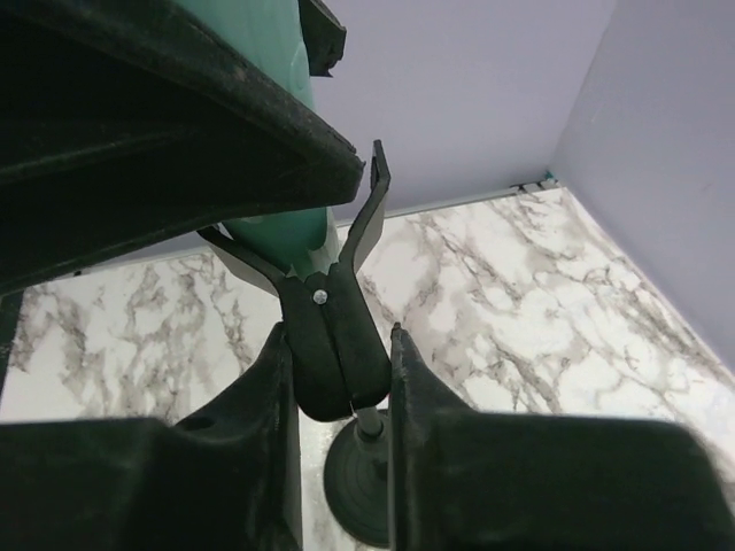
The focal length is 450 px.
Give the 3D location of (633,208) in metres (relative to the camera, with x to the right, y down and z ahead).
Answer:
(0.326, -0.086, 0.555)

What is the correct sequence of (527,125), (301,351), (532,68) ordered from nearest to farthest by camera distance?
(301,351) → (532,68) → (527,125)

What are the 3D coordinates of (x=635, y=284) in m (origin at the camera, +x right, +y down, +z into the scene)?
(0.320, 0.007, 0.539)

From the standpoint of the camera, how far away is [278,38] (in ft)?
0.249

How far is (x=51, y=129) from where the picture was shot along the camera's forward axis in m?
0.061

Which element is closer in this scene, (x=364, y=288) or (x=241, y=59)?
(x=241, y=59)

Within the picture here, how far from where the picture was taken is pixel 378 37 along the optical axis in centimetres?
46.1

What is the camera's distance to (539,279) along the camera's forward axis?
537 millimetres

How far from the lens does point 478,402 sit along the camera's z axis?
0.438 meters

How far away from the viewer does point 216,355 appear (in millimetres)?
461

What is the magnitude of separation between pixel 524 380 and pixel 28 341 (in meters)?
0.512

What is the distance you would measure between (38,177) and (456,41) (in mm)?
508

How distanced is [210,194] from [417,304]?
1.432ft

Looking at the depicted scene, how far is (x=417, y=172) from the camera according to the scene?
2.024ft

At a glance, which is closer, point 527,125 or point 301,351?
point 301,351

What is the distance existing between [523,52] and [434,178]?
0.619 feet

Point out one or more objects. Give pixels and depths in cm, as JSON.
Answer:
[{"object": "black round-based stand", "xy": [356, 491], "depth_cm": 5.2}]

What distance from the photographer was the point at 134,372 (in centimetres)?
44.5
